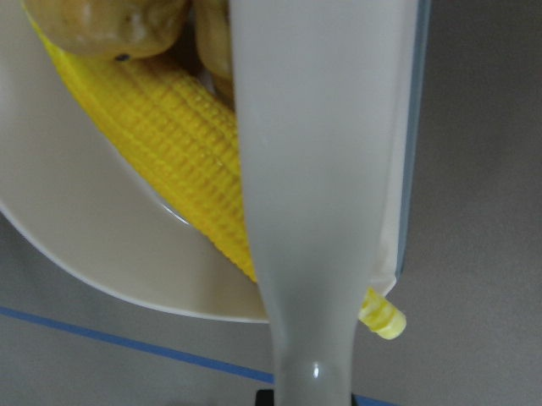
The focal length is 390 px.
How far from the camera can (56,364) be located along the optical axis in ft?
1.19

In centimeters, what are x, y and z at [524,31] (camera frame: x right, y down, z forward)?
(9.0, -6.1, 13.9)

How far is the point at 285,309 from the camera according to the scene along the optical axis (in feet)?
0.37

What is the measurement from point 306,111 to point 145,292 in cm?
13.2

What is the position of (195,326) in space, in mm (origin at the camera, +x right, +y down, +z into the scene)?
(-54, 87, 273)

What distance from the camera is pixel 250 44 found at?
9.5 cm

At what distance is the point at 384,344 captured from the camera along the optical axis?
228 mm

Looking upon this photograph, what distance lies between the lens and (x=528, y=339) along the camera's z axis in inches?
7.77

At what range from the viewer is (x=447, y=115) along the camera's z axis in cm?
16.1

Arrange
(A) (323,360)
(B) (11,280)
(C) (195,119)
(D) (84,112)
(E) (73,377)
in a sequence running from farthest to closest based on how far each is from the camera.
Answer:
(E) (73,377), (B) (11,280), (D) (84,112), (C) (195,119), (A) (323,360)

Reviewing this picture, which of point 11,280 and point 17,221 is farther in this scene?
point 11,280

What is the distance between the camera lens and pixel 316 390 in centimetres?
11.6

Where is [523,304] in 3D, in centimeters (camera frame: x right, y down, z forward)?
(12.2, 5.0, 18.9)

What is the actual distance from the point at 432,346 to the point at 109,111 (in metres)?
0.20

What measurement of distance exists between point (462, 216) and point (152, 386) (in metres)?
0.28

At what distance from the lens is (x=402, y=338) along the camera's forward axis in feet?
0.73

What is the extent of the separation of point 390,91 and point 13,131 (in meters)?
0.16

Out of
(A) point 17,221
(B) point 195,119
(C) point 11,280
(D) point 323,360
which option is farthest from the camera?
(C) point 11,280

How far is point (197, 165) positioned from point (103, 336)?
0.766 feet

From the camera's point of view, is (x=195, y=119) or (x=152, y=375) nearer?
(x=195, y=119)

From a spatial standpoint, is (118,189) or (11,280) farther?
(11,280)

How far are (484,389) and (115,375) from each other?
28.4 cm

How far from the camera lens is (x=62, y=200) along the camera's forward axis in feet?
0.61
